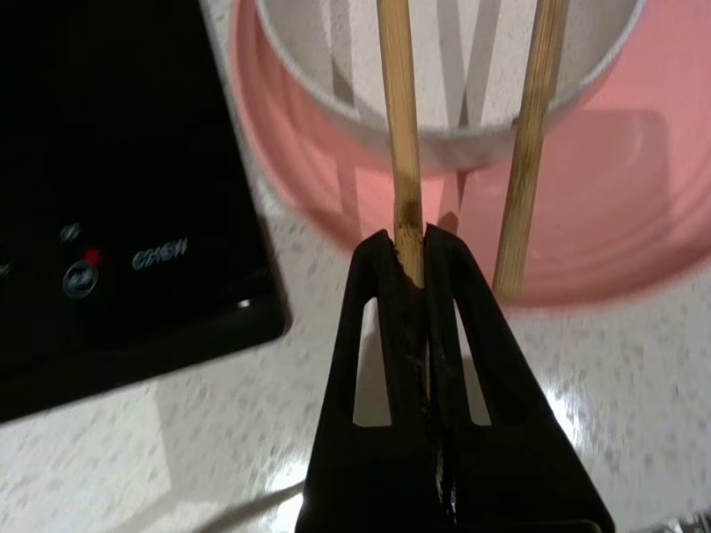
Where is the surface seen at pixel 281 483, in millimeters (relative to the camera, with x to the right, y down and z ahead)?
(-27, 79, 205)

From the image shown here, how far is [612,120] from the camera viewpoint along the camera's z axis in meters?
0.213

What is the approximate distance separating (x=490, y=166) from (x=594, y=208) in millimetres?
41

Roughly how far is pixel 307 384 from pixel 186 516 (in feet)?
0.214

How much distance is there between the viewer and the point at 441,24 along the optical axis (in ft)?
0.740

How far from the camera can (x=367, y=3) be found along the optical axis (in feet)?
0.744

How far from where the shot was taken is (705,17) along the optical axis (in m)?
0.209

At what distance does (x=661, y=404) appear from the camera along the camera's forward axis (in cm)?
19.5

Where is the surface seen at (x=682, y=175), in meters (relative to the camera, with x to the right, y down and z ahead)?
(0.118, -0.033, 0.203)

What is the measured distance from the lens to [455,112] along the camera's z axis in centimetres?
21.9

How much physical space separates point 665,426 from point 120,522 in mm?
199

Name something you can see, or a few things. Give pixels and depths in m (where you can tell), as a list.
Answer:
- off-white bowl (465, 135)
- pink plate (685, 176): 0.203 m

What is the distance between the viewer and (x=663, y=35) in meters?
0.212

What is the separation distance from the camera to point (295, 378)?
0.692 feet

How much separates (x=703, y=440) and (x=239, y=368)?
0.167 meters
